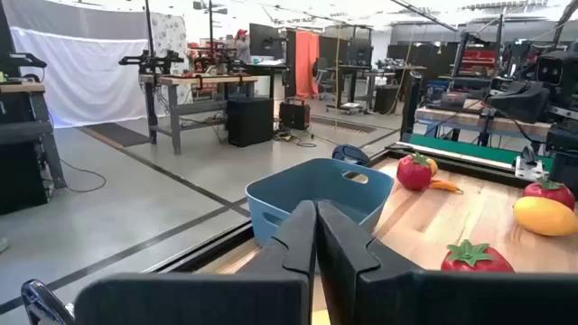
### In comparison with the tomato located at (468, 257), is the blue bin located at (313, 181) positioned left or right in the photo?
Left

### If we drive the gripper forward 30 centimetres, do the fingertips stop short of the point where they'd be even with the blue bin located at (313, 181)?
Yes

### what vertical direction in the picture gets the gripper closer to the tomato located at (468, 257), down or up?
Down

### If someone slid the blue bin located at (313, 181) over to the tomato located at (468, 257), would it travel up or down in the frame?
Down

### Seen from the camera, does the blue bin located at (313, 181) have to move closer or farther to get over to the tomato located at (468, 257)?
Closer

